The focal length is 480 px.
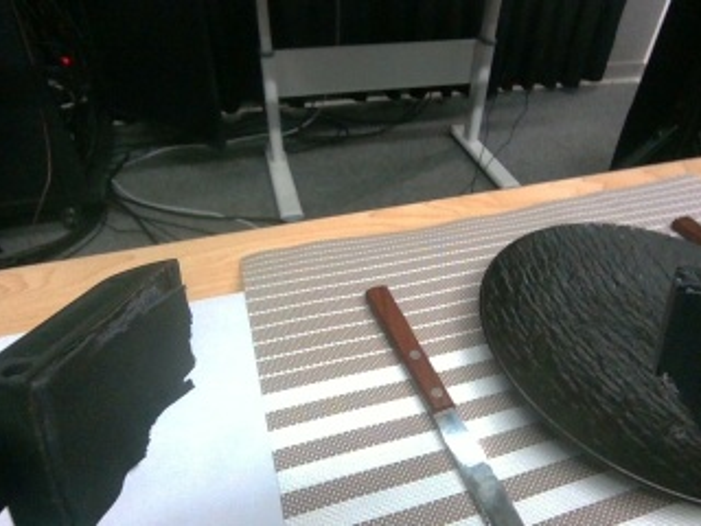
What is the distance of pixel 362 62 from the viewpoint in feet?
5.30

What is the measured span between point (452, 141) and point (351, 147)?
416 mm

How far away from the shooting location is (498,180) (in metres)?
1.65

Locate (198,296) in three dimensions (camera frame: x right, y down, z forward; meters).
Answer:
(-0.108, 0.024, 0.347)

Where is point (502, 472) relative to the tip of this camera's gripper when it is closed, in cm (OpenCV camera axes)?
(5.8, 9.4, 11.4)

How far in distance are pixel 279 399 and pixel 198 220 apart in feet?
4.42

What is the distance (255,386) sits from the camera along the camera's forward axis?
0.878 ft

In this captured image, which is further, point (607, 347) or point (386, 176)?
point (386, 176)

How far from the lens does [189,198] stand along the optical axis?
1.62 meters

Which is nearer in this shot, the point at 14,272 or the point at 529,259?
the point at 529,259

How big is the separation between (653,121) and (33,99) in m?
1.63

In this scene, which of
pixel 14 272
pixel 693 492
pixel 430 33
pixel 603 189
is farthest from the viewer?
pixel 430 33

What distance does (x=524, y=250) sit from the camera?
32.3 cm

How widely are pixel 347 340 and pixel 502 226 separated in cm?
18.3

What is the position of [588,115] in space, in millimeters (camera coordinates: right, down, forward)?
(1092, -679, 2117)

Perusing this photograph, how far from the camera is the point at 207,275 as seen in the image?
0.37m

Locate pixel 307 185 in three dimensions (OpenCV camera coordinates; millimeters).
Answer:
(-146, -270, 1668)

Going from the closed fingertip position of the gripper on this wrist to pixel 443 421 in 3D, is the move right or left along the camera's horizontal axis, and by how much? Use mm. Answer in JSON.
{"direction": "right", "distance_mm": 33}

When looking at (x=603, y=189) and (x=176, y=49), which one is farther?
(x=176, y=49)

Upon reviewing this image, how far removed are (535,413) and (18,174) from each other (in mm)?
1384

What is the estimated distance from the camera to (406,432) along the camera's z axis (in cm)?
24.4

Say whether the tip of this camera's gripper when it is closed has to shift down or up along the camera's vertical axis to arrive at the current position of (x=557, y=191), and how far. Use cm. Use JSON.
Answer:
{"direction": "up", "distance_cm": 7.8}

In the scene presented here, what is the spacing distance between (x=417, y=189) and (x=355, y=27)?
2.171ft

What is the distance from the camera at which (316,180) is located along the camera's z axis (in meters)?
1.69

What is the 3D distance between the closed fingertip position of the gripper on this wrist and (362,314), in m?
0.20

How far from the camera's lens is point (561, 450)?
0.23 m

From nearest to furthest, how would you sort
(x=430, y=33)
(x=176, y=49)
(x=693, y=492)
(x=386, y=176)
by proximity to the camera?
(x=693, y=492), (x=176, y=49), (x=386, y=176), (x=430, y=33)
